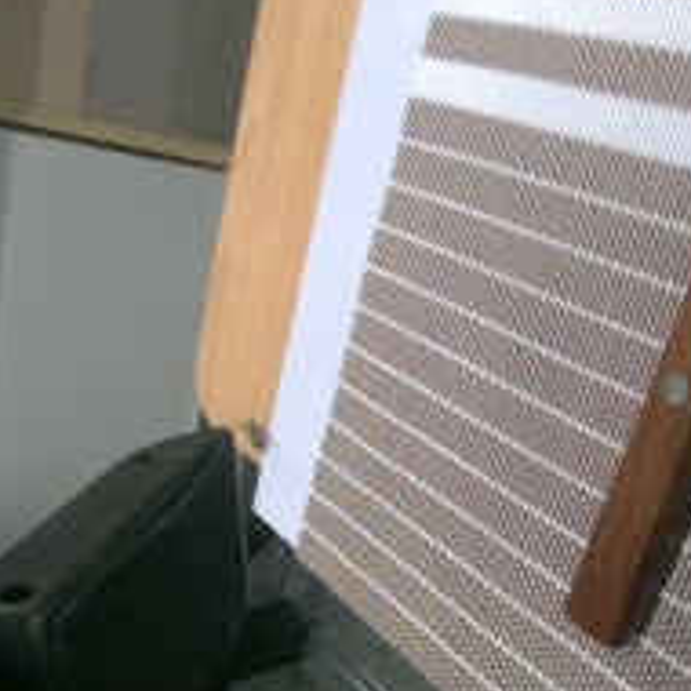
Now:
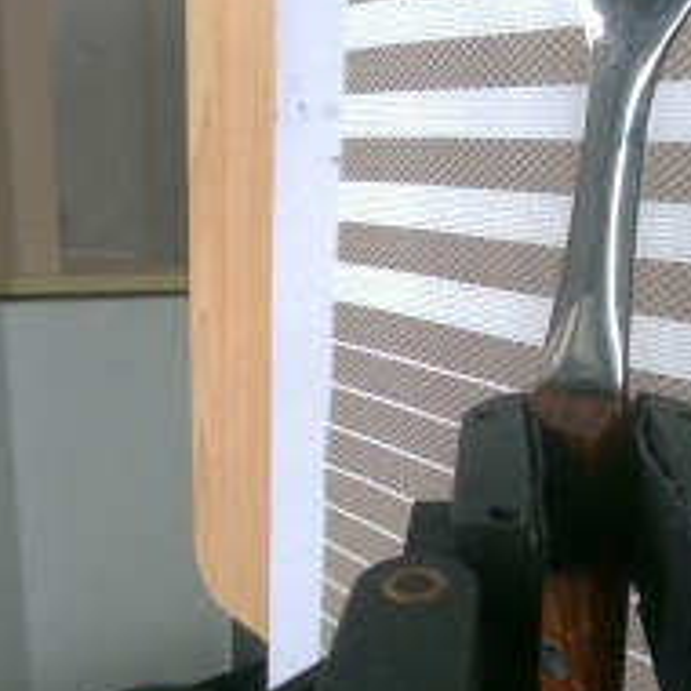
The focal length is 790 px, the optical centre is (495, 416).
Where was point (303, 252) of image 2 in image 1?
[386, 45]
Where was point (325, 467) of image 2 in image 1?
[363, 267]
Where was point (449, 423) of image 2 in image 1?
[508, 225]
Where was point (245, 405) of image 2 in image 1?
[281, 217]
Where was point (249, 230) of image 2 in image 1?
[322, 35]
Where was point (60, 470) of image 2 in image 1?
[42, 314]
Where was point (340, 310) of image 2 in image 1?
[414, 106]
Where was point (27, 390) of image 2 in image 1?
[24, 225]
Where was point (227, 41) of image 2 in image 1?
out of view
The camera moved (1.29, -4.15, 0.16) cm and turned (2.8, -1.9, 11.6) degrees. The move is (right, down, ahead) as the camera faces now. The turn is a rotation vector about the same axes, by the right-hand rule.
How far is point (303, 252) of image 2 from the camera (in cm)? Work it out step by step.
Match in image 1: (386, 45)
Lens distortion: small
Without the rotation = (386, 45) rotated by (-2.8, 1.9, -11.6) degrees = (348, 119)
Parallax in y = 119 − 252 = -133 px
Pixels from centre = 119 − 416 = -297 px
Depth = (focal length × move down − pixels from centre × move ahead) / parallax = (790 × (-4.15) − (-297) × 0.16) / (-133) = (-3278.5 − (-47.52)) / (-133) = -3230.98 / (-133) = 24.3 cm
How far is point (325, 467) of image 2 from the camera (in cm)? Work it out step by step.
Match in image 1: (363, 267)
Lens distortion: small
Without the rotation = (363, 267) rotated by (-2.8, 1.9, -11.6) degrees = (367, 334)
Parallax in y = 334 − 467 = -133 px
Pixels from centre = 334 − 416 = -82 px
Depth = (focal length × move down − pixels from centre × move ahead) / parallax = (790 × (-4.15) − (-82) × 0.16) / (-133) = (-3278.5 − (-13.12)) / (-133) = -3265.38 / (-133) = 24.6 cm
